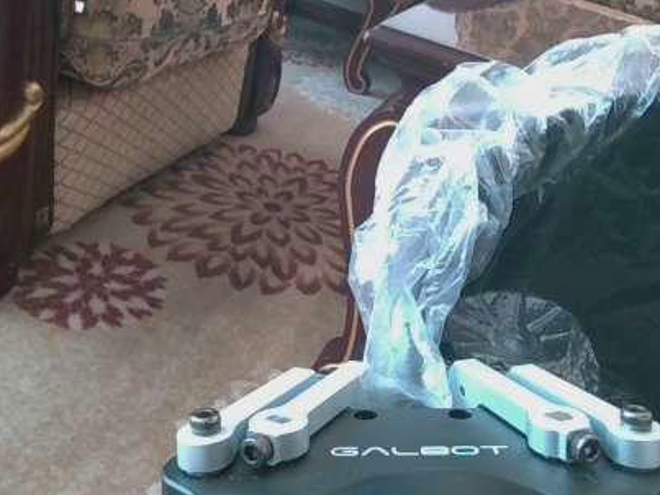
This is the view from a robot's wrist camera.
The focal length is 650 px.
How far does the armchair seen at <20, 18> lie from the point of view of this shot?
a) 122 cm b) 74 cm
b
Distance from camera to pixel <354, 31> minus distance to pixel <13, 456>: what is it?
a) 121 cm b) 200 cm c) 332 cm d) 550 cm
b
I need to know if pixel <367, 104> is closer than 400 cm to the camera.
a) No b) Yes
b
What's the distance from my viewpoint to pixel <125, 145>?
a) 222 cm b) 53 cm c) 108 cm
c
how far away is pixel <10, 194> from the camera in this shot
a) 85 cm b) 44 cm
a
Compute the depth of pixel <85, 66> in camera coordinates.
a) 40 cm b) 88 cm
b
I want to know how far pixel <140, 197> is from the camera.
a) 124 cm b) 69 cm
a
